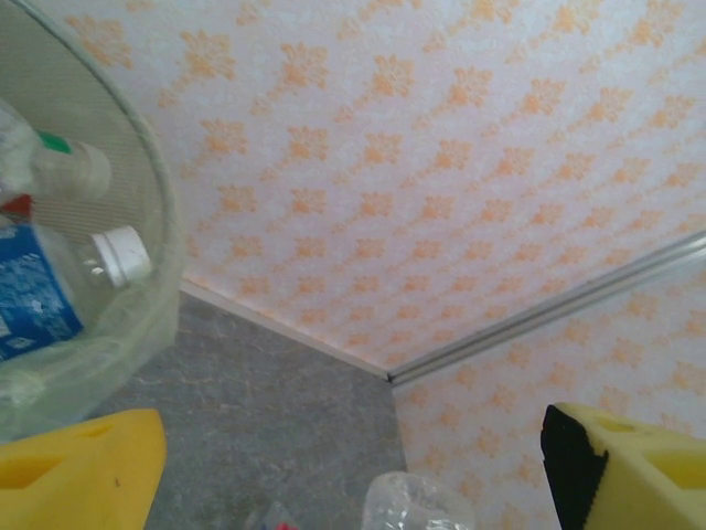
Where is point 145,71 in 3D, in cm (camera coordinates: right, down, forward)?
(-19.9, -19.1, 42.3)

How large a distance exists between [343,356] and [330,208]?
40.3 centimetres

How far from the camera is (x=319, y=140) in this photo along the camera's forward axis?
20.33 inches

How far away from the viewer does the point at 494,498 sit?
0.821m

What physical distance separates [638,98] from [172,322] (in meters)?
0.586

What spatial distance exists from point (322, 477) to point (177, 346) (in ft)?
1.018

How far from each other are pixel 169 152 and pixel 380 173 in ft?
0.847

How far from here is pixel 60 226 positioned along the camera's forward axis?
0.326 meters

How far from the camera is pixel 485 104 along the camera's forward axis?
507 millimetres

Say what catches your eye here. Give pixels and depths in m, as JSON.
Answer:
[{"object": "white cap", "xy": [130, 254], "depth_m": 0.231}]

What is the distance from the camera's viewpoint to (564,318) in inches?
34.47

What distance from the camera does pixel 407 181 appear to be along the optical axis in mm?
585

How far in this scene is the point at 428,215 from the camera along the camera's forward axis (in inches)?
25.37

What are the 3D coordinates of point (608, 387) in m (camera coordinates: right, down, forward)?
(0.473, 0.219, 0.781)

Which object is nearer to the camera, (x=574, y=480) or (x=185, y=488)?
(x=574, y=480)

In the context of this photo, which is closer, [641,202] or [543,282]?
[641,202]

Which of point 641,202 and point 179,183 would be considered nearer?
point 179,183

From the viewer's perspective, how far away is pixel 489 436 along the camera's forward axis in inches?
34.42
